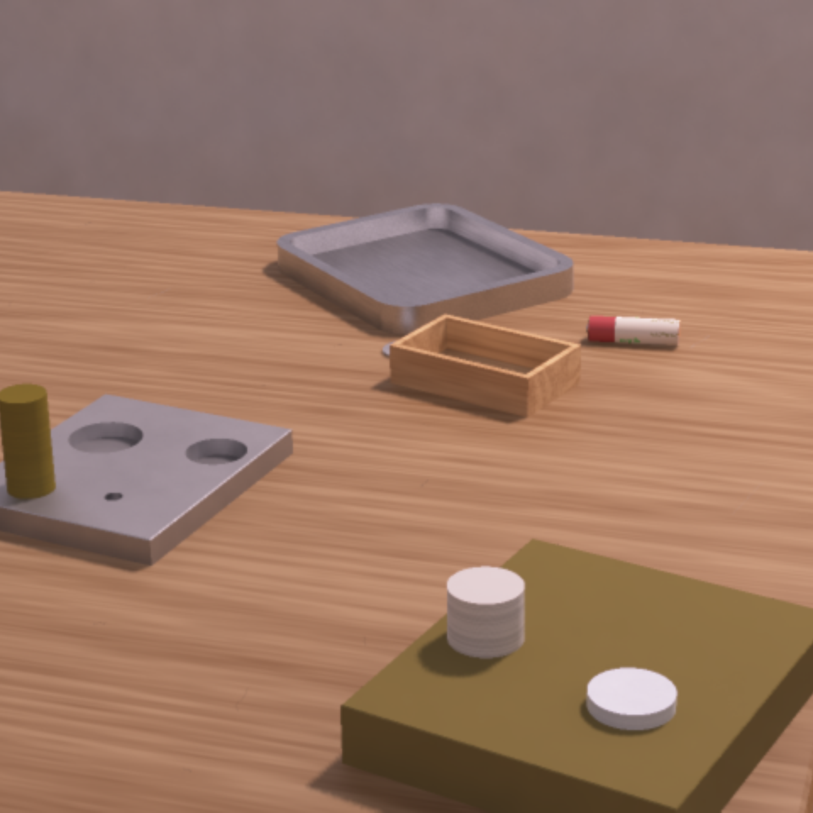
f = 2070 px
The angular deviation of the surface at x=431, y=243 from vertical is 90°.
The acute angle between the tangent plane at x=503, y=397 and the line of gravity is 0°.
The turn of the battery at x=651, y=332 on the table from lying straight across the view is 10°.
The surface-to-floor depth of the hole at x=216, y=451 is 0.9 cm.
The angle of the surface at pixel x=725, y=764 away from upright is 1°.
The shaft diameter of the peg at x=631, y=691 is 3.3 cm.
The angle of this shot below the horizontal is 24°.
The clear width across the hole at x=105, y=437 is 3.7 cm.
